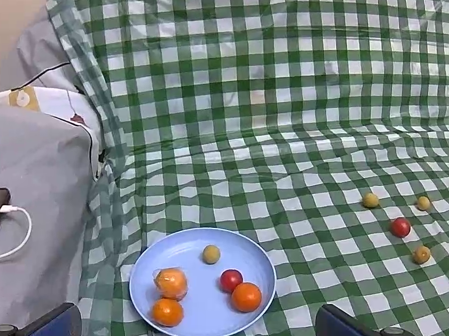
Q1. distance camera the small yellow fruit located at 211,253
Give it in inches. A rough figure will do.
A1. Approximately 20 inches.

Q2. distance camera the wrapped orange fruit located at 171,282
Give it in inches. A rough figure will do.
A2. Approximately 17 inches.

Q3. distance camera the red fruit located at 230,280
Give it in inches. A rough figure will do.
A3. Approximately 18 inches.

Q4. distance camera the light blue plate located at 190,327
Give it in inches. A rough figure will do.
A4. Approximately 17 inches.

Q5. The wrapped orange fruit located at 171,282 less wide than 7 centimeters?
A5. Yes.

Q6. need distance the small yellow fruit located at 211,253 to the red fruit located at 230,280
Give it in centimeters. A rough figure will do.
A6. Approximately 6 centimeters.

